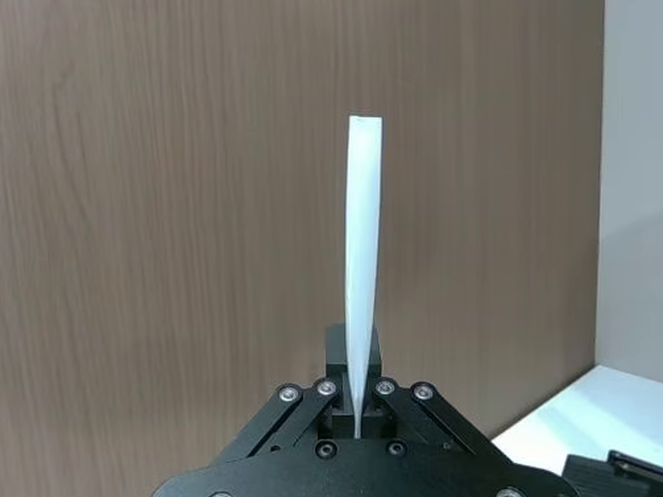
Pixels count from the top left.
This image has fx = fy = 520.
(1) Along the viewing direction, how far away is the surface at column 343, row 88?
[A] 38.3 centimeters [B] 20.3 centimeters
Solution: [A] 38.3 centimeters
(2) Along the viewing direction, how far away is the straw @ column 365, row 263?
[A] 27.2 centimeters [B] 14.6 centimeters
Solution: [B] 14.6 centimeters
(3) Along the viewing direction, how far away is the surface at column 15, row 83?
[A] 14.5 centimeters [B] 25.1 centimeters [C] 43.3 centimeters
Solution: [B] 25.1 centimeters
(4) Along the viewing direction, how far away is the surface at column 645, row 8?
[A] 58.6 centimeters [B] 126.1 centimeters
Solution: [A] 58.6 centimeters
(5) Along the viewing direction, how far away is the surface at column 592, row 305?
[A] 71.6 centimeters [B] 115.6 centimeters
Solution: [A] 71.6 centimeters
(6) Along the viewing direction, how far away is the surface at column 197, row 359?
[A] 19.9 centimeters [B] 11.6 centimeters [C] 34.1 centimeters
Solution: [C] 34.1 centimeters
